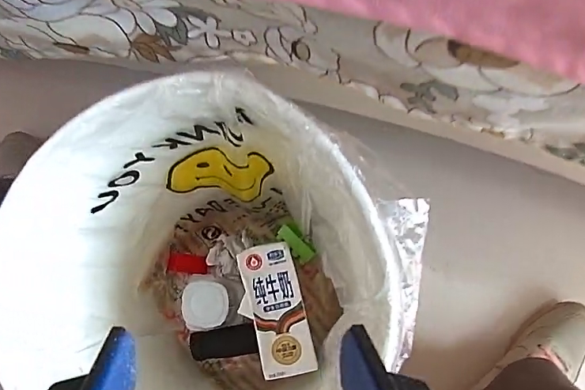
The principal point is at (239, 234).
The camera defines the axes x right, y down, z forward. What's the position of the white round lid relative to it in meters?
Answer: (-0.031, 0.082, 0.479)
